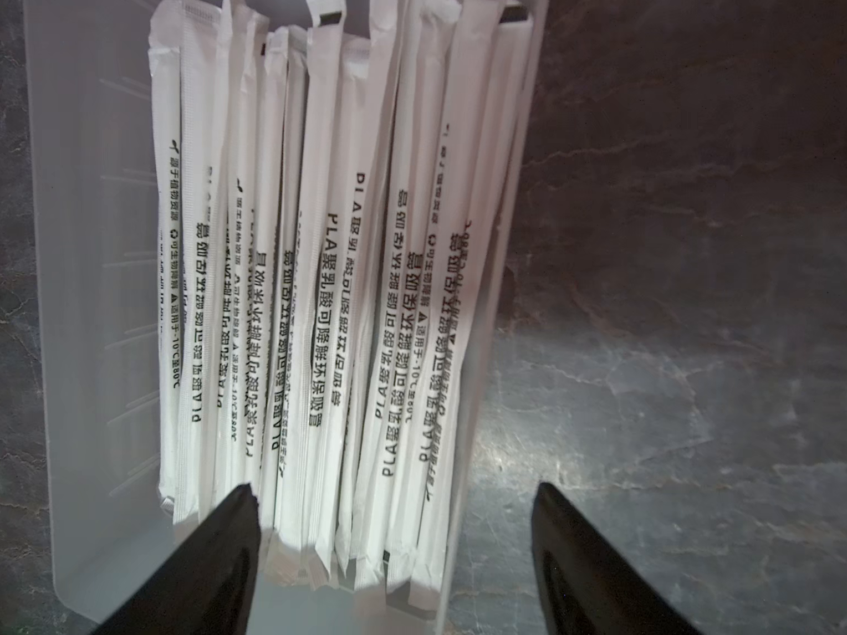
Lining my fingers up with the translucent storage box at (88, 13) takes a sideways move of 121 mm left.
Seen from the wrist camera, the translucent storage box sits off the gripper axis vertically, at 116 mm up.
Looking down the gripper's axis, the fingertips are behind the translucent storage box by 115 mm.
